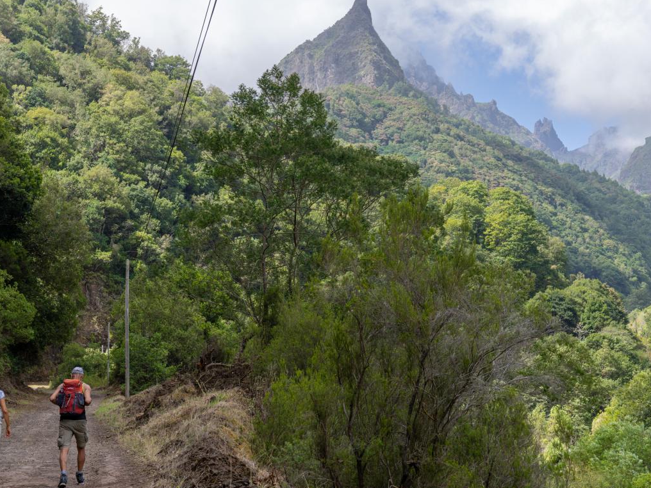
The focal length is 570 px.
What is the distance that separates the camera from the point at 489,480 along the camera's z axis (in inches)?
214

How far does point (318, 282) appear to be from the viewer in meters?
9.71

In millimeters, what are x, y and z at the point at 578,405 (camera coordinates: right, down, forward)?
(20667, 13221, 45643)

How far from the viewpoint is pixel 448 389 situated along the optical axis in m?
5.53

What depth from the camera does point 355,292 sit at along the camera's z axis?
20.9 ft

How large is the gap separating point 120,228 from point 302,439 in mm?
48513

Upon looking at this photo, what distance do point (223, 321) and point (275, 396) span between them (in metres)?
24.6

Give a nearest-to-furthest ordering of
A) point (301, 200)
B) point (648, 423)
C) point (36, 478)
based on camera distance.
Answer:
point (36, 478) < point (301, 200) < point (648, 423)

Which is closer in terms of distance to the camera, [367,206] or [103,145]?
[367,206]

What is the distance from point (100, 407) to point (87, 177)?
99.2 ft

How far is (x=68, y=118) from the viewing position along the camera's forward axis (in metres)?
59.2

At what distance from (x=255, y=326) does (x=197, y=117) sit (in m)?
53.5

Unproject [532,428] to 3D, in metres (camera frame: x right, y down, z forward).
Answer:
(2.20, 1.96, 5.95)

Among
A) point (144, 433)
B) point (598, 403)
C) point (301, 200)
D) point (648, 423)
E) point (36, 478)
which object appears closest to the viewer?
point (36, 478)

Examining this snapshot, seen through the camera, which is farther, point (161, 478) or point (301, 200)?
point (301, 200)

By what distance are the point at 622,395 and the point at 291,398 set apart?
142 ft

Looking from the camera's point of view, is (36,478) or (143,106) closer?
(36,478)

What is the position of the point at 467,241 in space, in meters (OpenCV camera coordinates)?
(1.66, -0.03, 6.62)

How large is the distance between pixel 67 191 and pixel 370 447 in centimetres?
4673

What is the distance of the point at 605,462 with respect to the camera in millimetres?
25836

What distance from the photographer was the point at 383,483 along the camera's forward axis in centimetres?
562

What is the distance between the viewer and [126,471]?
8.87m

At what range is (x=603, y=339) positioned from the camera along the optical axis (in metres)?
59.4
